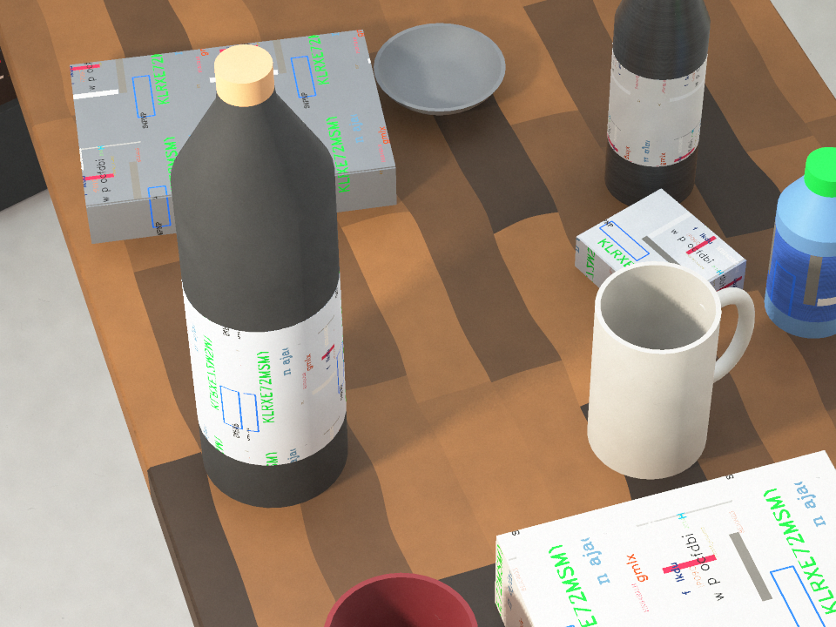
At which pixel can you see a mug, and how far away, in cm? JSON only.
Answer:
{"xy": [658, 387], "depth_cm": 142.3}

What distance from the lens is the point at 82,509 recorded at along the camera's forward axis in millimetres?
2494

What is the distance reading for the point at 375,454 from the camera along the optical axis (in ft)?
4.921

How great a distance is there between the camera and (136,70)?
1684 mm

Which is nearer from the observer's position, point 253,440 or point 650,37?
point 253,440

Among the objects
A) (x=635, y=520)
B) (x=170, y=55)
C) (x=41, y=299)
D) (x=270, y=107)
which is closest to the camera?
(x=270, y=107)

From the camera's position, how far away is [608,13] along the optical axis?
1.772 m

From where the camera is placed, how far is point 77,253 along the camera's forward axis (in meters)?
1.617

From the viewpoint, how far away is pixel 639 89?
156.3cm

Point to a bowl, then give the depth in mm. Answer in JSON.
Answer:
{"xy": [439, 68], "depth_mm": 1728}

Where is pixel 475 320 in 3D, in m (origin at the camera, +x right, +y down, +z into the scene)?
(0.036, 0.004, 1.573)

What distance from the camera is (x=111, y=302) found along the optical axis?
1.587 metres

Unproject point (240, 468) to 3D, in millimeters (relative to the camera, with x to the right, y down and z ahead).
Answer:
(-103, 90, 1451)

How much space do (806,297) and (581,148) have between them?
0.219m

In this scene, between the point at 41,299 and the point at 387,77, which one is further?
the point at 41,299

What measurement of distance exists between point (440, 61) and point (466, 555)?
0.425 metres

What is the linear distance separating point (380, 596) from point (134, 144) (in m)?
0.427

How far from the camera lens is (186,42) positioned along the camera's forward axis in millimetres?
1755

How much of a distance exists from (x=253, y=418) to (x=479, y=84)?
39.6 cm
